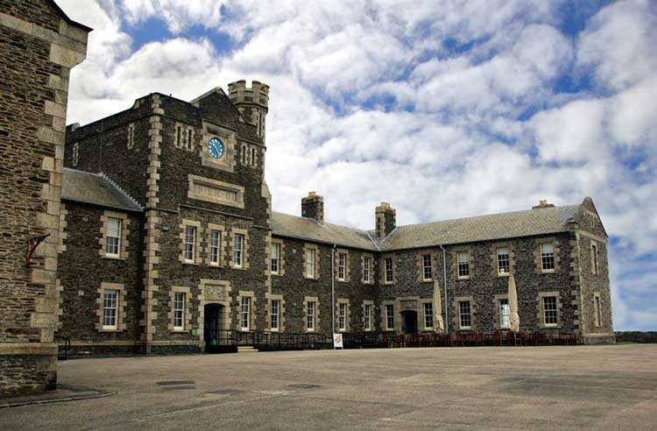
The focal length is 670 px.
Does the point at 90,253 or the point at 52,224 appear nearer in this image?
the point at 52,224

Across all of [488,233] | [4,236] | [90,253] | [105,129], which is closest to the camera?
[4,236]

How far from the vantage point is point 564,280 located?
3772cm

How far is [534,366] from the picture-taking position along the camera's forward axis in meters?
18.0

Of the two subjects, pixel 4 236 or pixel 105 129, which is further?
pixel 105 129

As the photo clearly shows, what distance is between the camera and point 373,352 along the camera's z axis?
92.9 ft

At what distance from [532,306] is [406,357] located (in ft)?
59.4

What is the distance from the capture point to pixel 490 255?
40.6 metres

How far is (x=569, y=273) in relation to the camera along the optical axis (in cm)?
3747

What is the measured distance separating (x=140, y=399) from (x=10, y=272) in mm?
4171

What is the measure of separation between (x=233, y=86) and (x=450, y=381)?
26.7 metres

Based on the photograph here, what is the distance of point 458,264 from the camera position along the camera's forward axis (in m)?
42.0

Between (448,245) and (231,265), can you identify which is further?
(448,245)

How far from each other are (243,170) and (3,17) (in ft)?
67.7

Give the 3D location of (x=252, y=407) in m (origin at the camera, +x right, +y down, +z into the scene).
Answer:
(-1.24, 3.15, 11.00)

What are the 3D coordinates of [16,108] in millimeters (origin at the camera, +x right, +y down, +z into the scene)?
(-6698, -2302, 14391)

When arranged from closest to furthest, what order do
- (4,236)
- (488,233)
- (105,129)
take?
(4,236) → (105,129) → (488,233)

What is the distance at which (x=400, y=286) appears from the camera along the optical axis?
44438 mm

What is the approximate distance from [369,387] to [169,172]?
19849 mm

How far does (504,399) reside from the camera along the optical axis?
1158 cm

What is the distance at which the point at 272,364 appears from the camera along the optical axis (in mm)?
20391

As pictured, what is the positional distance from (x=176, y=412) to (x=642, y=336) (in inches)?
1518

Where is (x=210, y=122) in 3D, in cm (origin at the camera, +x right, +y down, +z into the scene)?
(-585, -463, 3331)
